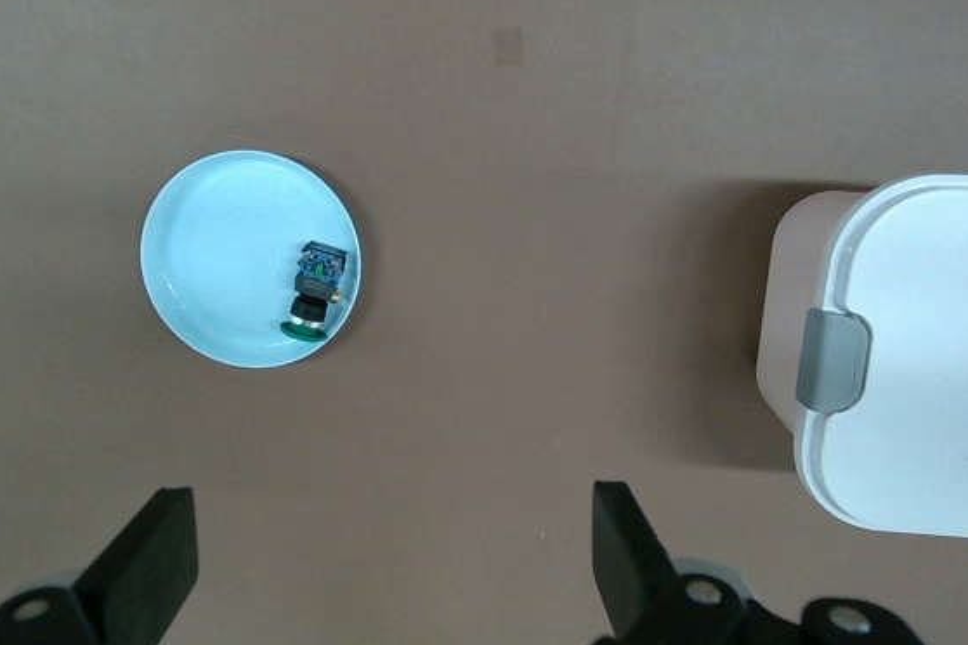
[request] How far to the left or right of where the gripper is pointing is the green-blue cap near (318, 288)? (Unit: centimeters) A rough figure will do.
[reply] Left by 9 cm
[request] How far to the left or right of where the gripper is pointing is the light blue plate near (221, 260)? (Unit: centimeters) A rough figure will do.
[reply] Left by 18 cm
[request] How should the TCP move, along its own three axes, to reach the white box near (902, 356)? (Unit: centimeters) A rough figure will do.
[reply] Right by 29 cm, then down by 3 cm, then forward by 24 cm
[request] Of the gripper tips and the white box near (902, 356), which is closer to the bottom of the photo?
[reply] The gripper tips
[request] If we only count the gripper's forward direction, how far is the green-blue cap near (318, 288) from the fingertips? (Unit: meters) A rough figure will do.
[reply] Approx. 0.38 m
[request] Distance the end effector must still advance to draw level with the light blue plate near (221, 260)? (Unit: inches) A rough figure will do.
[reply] Approx. 16 in
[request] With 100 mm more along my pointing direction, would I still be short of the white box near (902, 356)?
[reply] Yes
